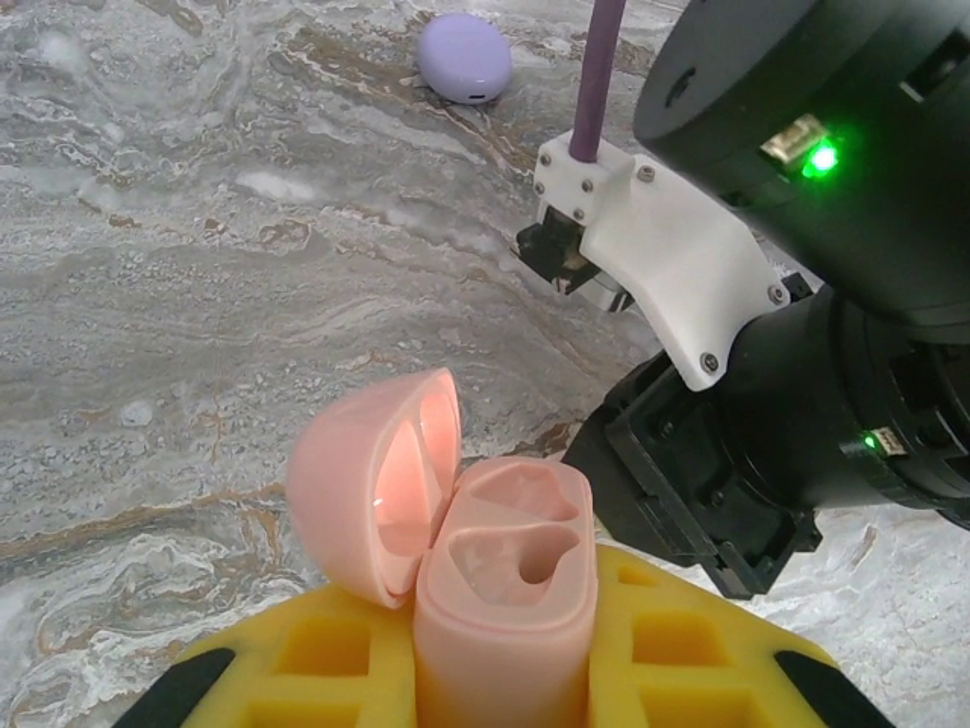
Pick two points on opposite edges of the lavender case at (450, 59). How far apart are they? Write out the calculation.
True size ≈ 4.9 cm
Edge pixels: (416, 59), (511, 59)
Size in pixels = 511 - 416 = 95 px
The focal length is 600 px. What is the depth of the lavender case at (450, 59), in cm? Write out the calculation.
Distance = focal length * true size / size in pixels = 600 * 4.9 / 95 = 30.9 cm
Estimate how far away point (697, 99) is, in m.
0.09
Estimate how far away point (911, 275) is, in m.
0.09
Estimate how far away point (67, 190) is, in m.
0.24
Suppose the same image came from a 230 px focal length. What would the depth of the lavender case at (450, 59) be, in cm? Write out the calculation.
Distance = focal length * true size / size in pixels = 230 * 4.9 / 95 = 11.9 cm
